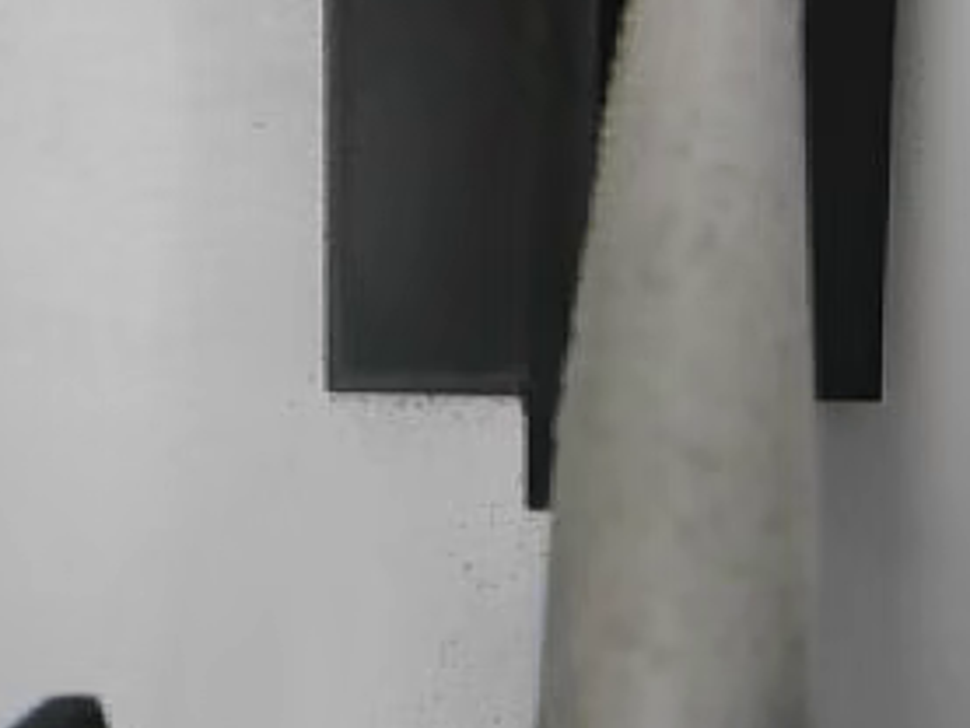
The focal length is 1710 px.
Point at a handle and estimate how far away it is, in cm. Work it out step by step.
Position in the image: (677, 561)
Endpoints: (549, 591), (811, 603)
Size in pixels = sqrt((811 - 549)^2 + (603 - 591)^2) = 262 px
Actual size ≈ 1.6 cm
Depth = focal length * actual size / size in pixels = 1710 * 1.6 / 262 = 10.4 cm
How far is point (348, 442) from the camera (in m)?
0.24
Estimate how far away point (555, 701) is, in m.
0.10
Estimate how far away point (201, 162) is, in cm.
23.8
